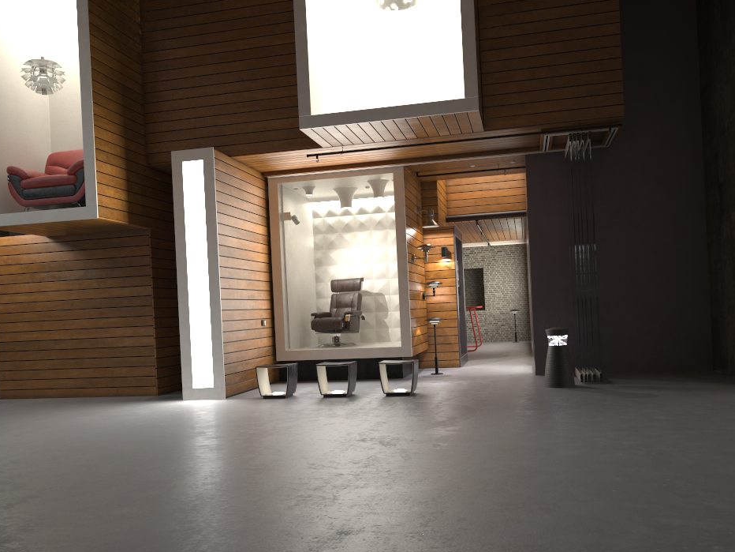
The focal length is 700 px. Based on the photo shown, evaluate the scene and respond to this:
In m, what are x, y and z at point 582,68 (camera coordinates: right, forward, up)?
(2.49, 8.19, 2.39)

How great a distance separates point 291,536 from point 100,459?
2583mm

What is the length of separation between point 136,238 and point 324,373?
3202mm

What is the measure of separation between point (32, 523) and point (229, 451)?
70.1 inches

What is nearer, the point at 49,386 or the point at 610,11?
the point at 610,11

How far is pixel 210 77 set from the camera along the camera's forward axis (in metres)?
9.23

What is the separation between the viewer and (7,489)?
4268 millimetres

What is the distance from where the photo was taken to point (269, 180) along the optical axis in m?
10.3

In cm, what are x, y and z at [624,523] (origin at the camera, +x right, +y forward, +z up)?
(114, 303, -109)

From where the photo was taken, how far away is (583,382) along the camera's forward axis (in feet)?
27.6

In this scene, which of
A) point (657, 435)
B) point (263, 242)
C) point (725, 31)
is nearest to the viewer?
point (657, 435)

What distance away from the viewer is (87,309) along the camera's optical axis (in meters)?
9.51

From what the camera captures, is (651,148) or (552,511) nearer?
(552,511)

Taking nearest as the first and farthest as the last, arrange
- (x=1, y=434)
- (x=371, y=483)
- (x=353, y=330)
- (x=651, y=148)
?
(x=371, y=483) → (x=1, y=434) → (x=651, y=148) → (x=353, y=330)

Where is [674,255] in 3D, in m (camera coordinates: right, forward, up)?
(4.05, 9.20, 0.27)

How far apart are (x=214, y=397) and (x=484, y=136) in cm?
461

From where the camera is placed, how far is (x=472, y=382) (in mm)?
9003

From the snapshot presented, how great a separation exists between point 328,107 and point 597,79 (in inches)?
125

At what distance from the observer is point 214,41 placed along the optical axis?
9.23 metres

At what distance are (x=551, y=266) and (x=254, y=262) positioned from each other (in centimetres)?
409

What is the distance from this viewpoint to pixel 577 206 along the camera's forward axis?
837 centimetres

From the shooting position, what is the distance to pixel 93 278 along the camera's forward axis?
9.50 metres

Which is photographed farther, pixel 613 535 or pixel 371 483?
pixel 371 483
